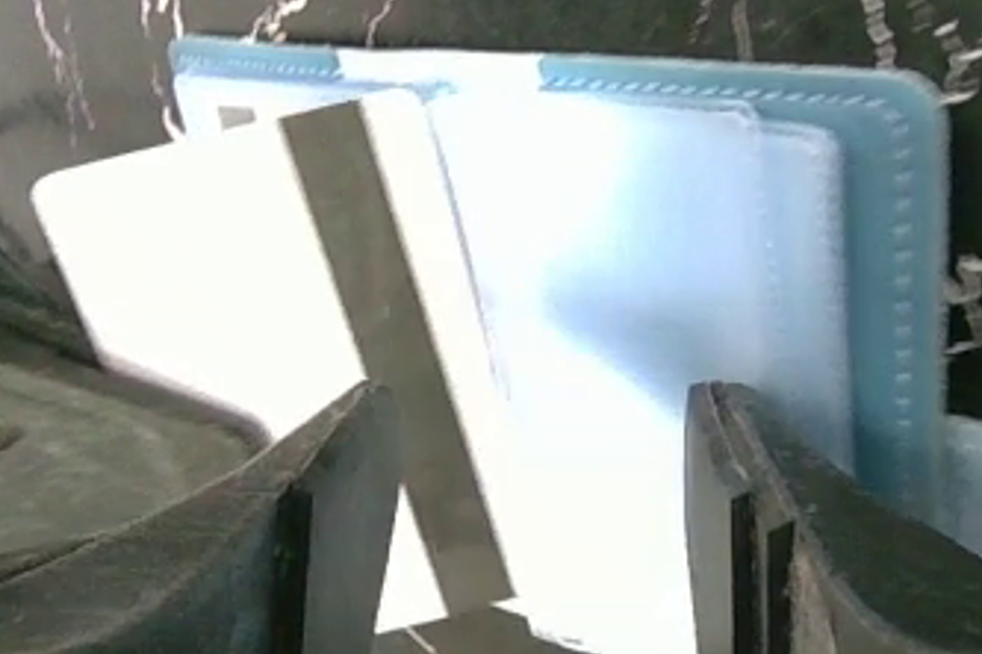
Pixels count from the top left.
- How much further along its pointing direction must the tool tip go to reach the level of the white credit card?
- 2.3 centimeters
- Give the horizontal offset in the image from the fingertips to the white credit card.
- Left 4.0 centimeters
